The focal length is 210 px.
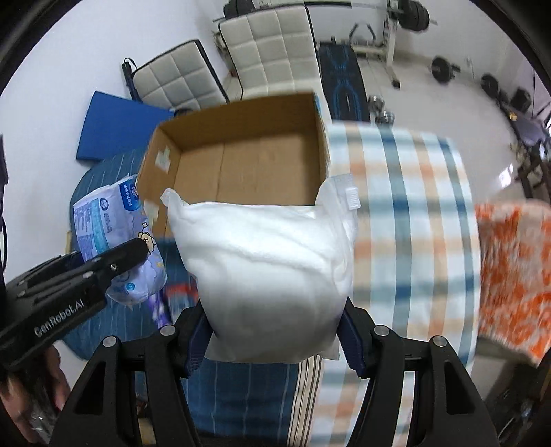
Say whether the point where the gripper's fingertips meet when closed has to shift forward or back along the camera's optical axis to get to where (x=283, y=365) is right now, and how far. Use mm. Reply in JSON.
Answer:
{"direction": "forward", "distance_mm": 182}

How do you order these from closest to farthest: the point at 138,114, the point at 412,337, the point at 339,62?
the point at 412,337 → the point at 138,114 → the point at 339,62

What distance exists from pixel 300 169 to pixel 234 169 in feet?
0.440

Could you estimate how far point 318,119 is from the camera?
0.990 feet

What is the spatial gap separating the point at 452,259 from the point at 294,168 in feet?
1.117

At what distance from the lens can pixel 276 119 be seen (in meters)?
0.370

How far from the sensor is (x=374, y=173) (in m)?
0.348

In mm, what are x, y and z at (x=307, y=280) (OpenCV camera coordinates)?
(13, 19, 84)

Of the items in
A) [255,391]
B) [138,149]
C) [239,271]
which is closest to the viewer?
[239,271]

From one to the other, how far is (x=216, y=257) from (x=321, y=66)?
1675 mm

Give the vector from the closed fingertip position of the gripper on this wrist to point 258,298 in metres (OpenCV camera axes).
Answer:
(-0.007, -0.010, -0.046)

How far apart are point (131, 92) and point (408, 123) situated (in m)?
1.664

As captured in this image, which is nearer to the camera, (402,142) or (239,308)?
(239,308)

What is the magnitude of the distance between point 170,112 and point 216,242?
3.404 feet

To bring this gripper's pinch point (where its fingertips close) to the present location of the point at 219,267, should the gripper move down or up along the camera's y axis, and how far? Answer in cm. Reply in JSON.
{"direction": "up", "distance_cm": 2.3}

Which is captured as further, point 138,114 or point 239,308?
point 138,114

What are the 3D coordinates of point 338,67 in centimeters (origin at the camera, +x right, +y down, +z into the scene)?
(47.1, -120.6, 113.0)

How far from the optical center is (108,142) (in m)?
0.590

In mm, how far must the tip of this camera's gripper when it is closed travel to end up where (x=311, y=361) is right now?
254

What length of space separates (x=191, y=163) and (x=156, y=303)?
12.71 inches

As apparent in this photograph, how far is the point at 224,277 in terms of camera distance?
84 millimetres

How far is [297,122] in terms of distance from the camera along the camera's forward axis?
372 millimetres

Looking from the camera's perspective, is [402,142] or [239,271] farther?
[402,142]

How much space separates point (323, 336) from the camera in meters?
0.092

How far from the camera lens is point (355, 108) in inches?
42.83

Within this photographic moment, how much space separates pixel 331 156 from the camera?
37.8 cm

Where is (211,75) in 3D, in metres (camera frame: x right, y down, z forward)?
(-0.271, -0.692, 0.707)
